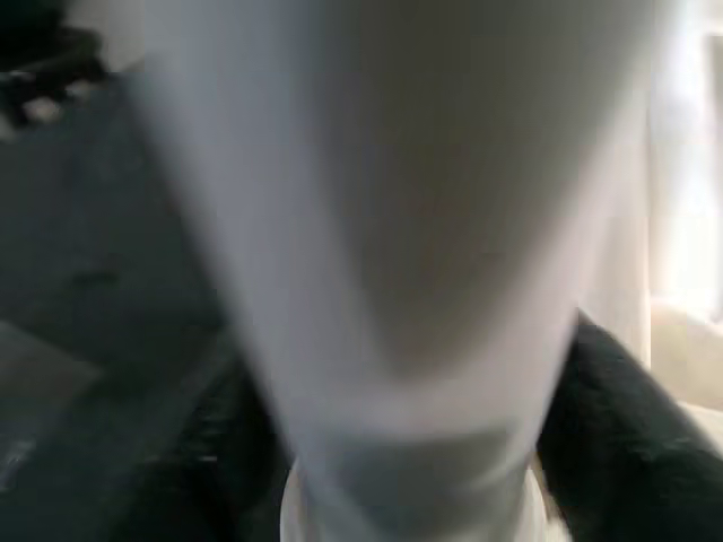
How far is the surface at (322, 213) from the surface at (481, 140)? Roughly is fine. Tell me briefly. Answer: 1 inch
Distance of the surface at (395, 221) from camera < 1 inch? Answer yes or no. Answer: no
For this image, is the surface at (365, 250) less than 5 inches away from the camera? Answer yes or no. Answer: yes
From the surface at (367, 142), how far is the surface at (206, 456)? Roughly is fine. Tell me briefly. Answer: Around 2 inches.
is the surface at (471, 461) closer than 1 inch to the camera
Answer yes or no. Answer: no
